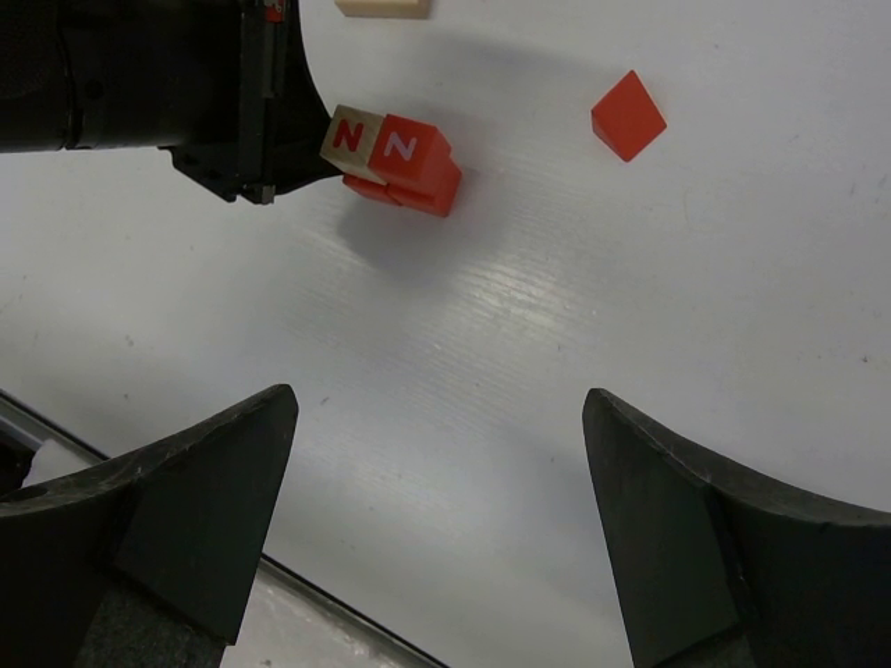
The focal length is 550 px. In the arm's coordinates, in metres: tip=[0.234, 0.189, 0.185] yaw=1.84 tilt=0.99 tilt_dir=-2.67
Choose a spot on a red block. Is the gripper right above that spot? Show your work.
Red block: pixel (627, 118)
Spot straight below the gripper: (538, 390)
Offset right in the image ≈ 0.052 m
Offset up in the image ≈ 0.144 m
Image right, in the arm's axes = (cos(yaw), sin(yaw)) = (cos(1.84), sin(1.84)) = (-0.266, 0.964)
Image up, in the arm's axes = (-sin(yaw), cos(yaw)) = (-0.964, -0.266)
Move = offset right · image right + offset up · image up = 0.052 · (-0.266, 0.964) + 0.144 · (-0.964, -0.266) = (-0.153, 0.012) m
Target = tip + move = (0.234, 0.189) + (-0.153, 0.012) = (0.081, 0.201) m
Length of the move = √((-0.153)² + 0.012²) = 0.153 m
Lined up (within 0.02 m)? 0.153 ≥ 0.02, so no
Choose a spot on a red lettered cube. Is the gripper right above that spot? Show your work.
Red lettered cube: pixel (440, 202)
Spot straight below the gripper: (538, 390)
Offset right in the image ≈ -0.051 m
Offset up in the image ≈ 0.106 m
Image right, in the arm's axes = (cos(yaw), sin(yaw)) = (cos(1.84), sin(1.84)) = (-0.266, 0.964)
Image up, in the arm's axes = (-sin(yaw), cos(yaw)) = (-0.964, -0.266)
Move = offset right · image right + offset up · image up = -0.051 · (-0.266, 0.964) + 0.106 · (-0.964, -0.266) = (-0.089, -0.077) m
Target = tip + move = (0.234, 0.189) + (-0.089, -0.077) = (0.145, 0.112) m
Length of the move = √((-0.089)² + (-0.077)²) = 0.118 m
Lined up (within 0.02 m)? 0.118 ≥ 0.02, so no
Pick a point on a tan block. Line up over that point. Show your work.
Tan block: pixel (354, 128)
Spot straight below the gripper: (538, 390)
Offset right in the image ≈ -0.084 m
Offset up in the image ≈ 0.136 m
Image right, in the arm's axes = (cos(yaw), sin(yaw)) = (cos(1.84), sin(1.84)) = (-0.266, 0.964)
Image up, in the arm's axes = (-sin(yaw), cos(yaw)) = (-0.964, -0.266)
Move = offset right · image right + offset up · image up = -0.084 · (-0.266, 0.964) + 0.136 · (-0.964, -0.266) = (-0.109, -0.117) m
Target = tip + move = (0.234, 0.189) + (-0.109, -0.117) = (0.125, 0.072) m
Length of the move = √((-0.109)² + (-0.117)²) = 0.160 m
Lined up before the move (within 0.02 m)? 0.160 ≥ 0.02, so no
